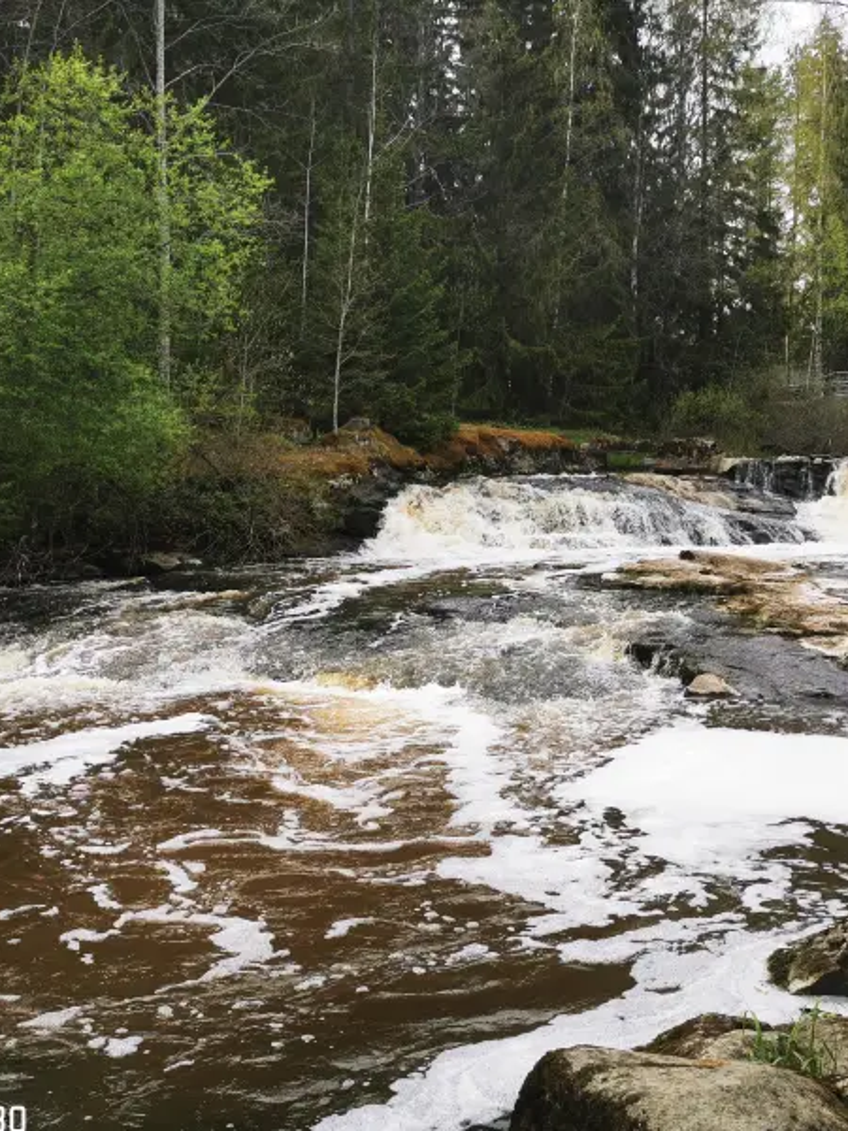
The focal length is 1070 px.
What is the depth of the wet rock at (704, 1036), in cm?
357.2
